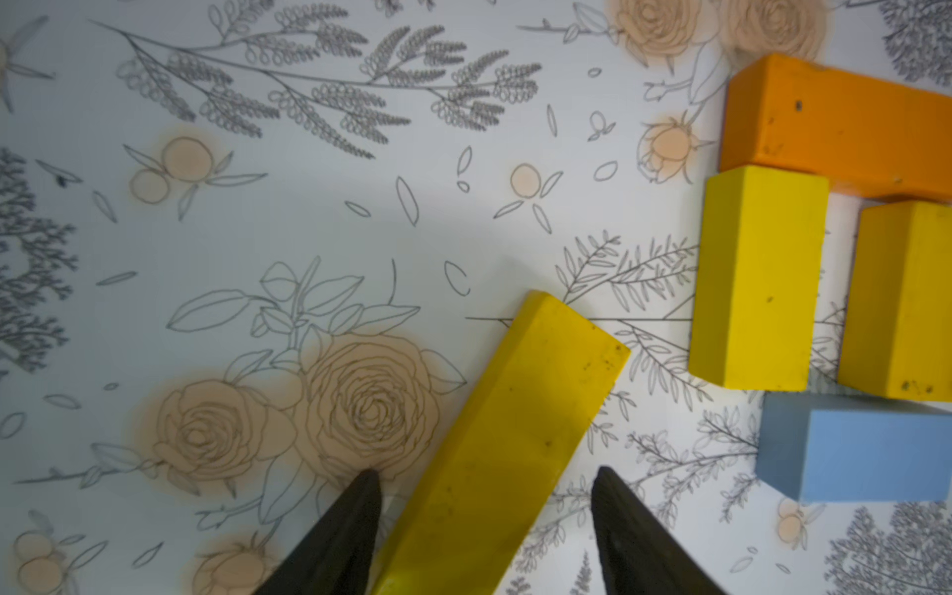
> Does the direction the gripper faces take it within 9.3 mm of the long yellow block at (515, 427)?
nope
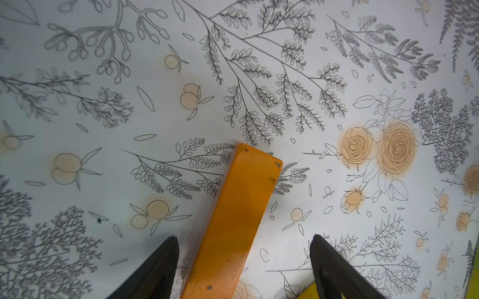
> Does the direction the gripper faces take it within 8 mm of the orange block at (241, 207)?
nope
